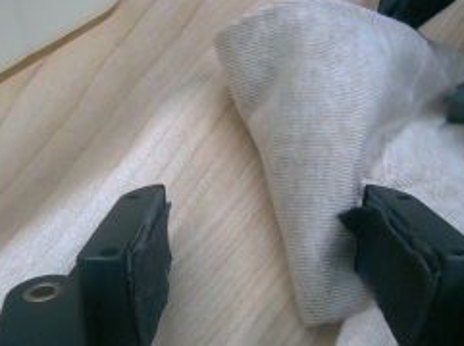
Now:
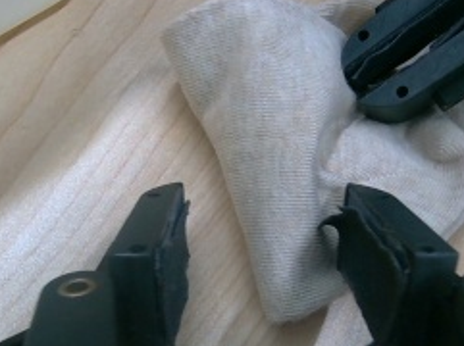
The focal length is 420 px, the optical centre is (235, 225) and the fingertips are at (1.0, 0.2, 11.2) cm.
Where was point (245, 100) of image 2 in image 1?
[292, 106]
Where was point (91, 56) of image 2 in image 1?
[134, 64]
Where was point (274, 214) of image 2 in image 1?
[313, 219]
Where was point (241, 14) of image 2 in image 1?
[294, 20]
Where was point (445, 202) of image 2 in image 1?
out of view
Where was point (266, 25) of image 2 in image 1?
[318, 32]
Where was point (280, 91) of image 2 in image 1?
[327, 98]
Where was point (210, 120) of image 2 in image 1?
[256, 123]
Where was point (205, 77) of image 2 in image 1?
[253, 81]
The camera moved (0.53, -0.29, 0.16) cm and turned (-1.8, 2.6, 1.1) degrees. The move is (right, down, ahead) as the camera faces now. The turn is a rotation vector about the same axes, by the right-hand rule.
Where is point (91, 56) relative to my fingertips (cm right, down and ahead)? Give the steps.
Match in image 1: (134, 64)
Lens distortion: small
With the camera's turn undone = (134, 64) rotated by (1.8, -2.6, -1.1) degrees = (109, 49)
Parallax in x = 109 − 91 = 18 px
Pixels from centre = 109 − 235 = -126 px
Depth = (focal length × move right − pixels from centre × move ahead) / parallax = (420 × 0.53 − (-126) × 0.16) / 18 = (222.6 − (-20.16)) / 18 = 242.76 / 18 = 13.5 cm
Right of the camera = (x − centre x) × depth / focal length = (91 − 235) × 13.5 / 420 = -4.6 cm
Down from the camera = (y − centre y) × depth / focal length = (56 − 225) × 13.5 / 420 = -5.4 cm
From the fingertips = (right, down, depth) − fingertips = (-4.6, -5.4, 13.5) − (1.0, 0.2, 11.2) = (-5.6, -5.6, 2.3) cm
Between the fingers? no
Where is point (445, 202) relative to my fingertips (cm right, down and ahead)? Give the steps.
Match in image 1: out of view, so can't triangulate
Depth by eye ≈ 11.1 cm
Right of the camera = (x − centre x) × depth / focal length = (445 − 235) × 11.1 / 420 = 5.5 cm
Down from the camera = (y − centre y) × depth / focal length = (202 − 225) × 11.1 / 420 = -0.6 cm
From the fingertips = (right, down, depth) − fingertips = (5.5, -0.6, 11.1) − (1.0, 0.2, 11.2) = (4.5, -0.8, -0.1) cm
Between the fingers? maybe
